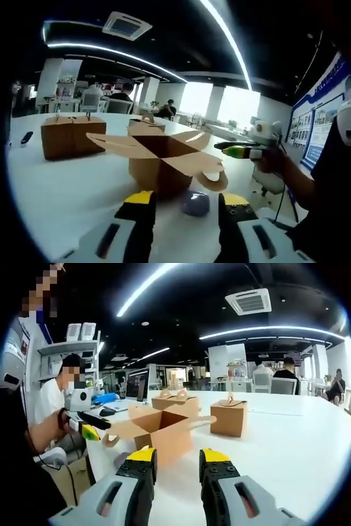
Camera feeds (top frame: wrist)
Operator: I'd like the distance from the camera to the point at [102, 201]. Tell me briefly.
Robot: Around 12.6 centimeters.
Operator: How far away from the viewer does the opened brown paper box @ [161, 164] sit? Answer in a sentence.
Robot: It's roughly 15.5 centimeters from the lens.
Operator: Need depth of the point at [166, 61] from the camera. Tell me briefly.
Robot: 341.9 centimeters from the camera.
